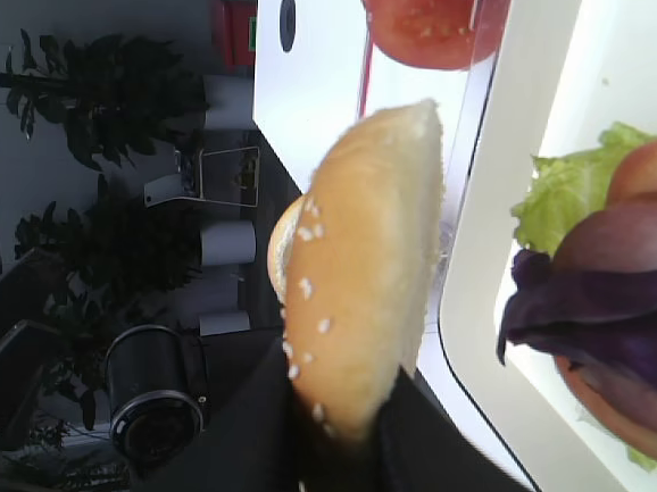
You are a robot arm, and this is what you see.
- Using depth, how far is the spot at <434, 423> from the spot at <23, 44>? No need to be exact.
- About 352 cm.
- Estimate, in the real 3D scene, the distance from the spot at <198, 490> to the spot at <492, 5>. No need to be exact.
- About 20 cm.
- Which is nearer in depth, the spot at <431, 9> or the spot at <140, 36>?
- The spot at <431, 9>.
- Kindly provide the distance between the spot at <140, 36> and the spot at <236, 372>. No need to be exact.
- About 307 cm.
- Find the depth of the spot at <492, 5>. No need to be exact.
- About 20 cm.
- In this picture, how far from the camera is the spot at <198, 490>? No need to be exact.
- About 7 cm.
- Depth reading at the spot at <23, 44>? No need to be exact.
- About 298 cm.
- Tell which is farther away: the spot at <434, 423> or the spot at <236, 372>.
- The spot at <236, 372>.
